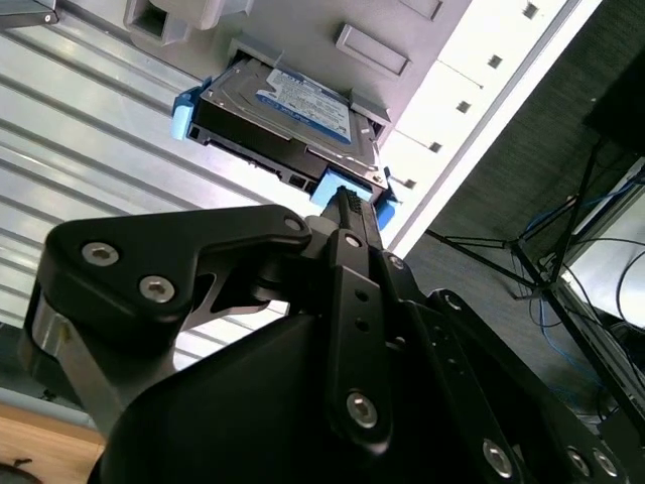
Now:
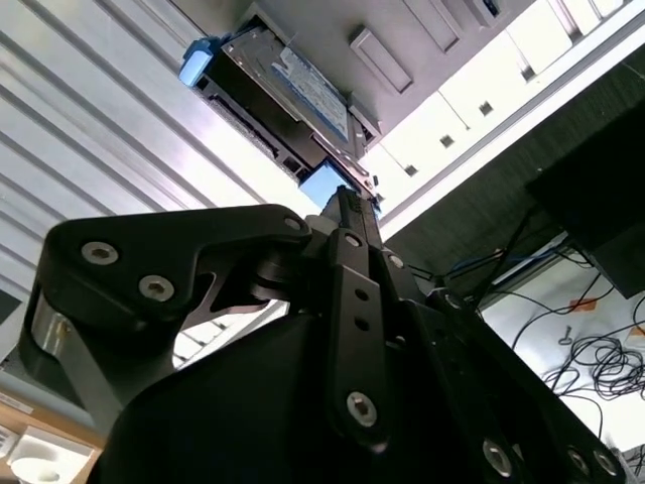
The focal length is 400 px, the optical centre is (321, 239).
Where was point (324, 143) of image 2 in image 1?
[321, 153]
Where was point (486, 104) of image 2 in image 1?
[494, 57]
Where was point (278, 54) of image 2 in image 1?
[265, 80]
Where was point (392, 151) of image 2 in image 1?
[410, 134]
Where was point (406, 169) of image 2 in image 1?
[431, 147]
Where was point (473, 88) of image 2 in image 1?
[475, 44]
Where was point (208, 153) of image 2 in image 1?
[236, 188]
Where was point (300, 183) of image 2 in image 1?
[311, 195]
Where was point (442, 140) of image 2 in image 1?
[459, 107]
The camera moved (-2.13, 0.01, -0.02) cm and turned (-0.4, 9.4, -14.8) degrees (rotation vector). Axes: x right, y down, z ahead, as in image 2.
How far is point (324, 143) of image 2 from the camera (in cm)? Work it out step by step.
In image 1: (321, 153)
Lens distortion: small
With the camera's turn undone = (321, 153) rotated by (0.4, -9.4, 14.8) degrees = (278, 144)
Shift in x = 278 − 324 = -46 px
Pixels from centre = 278 − 321 = -43 px
Depth = (focal length × move right − pixels from centre × move ahead) / shift = (400 × (-2.13) − (-43) × (-0.02)) / (-46) = (-852 − 0.86) / (-46) = -852.86 / (-46) = 18.5 cm
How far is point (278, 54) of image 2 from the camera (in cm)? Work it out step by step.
In image 1: (265, 80)
Lens distortion: small
With the camera's turn undone = (265, 80) rotated by (0.4, -9.4, 14.8) degrees = (241, 54)
Shift in x = 241 − 278 = -37 px
Pixels from centre = 241 − 321 = -80 px
Depth = (focal length × move right − pixels from centre × move ahead) / shift = (400 × (-2.13) − (-80) × (-0.02)) / (-37) = (-852 − 1.6) / (-37) = -853.6 / (-37) = 23.1 cm
